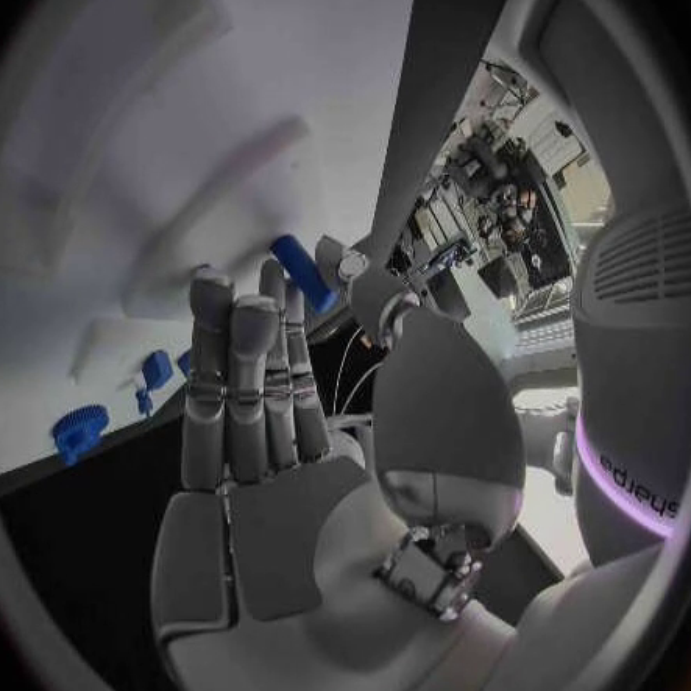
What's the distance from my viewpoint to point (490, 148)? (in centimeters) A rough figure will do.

122cm

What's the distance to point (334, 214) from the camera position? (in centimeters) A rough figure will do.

14cm

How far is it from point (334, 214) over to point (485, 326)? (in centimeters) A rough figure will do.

346cm

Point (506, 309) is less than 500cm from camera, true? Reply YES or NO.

YES

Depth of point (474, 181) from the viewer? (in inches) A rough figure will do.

59in

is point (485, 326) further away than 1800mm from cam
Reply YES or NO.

YES

